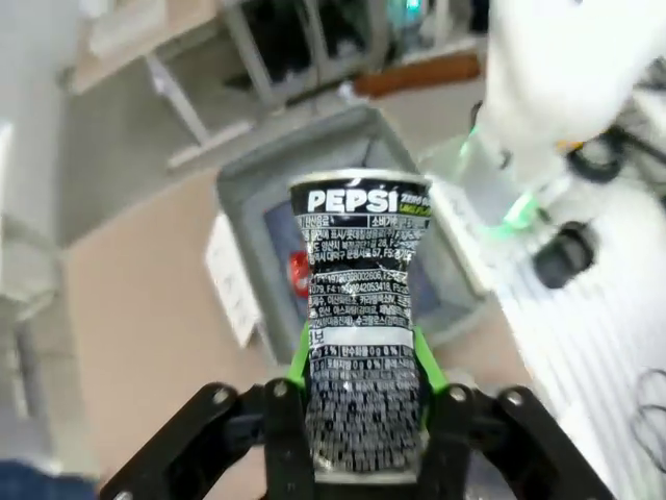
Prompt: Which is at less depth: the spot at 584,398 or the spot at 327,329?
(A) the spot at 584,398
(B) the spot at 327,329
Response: (B)

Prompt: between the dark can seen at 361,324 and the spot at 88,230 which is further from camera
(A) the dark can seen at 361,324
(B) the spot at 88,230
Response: (B)

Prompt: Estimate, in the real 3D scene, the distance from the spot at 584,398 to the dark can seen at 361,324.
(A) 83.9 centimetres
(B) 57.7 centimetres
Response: (B)

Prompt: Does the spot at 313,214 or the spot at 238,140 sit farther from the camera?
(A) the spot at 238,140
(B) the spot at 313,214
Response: (A)

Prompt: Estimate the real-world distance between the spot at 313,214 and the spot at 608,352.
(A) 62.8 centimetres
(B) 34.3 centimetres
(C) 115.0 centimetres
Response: (A)

